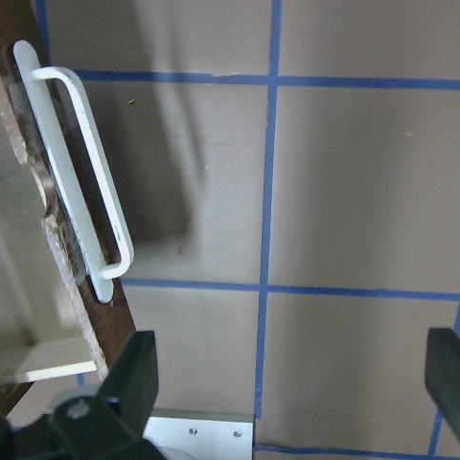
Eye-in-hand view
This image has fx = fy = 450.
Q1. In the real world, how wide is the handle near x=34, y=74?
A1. about 3.8 cm

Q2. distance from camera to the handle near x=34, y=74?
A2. about 31.2 cm

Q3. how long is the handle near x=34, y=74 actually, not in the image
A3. about 16.3 cm

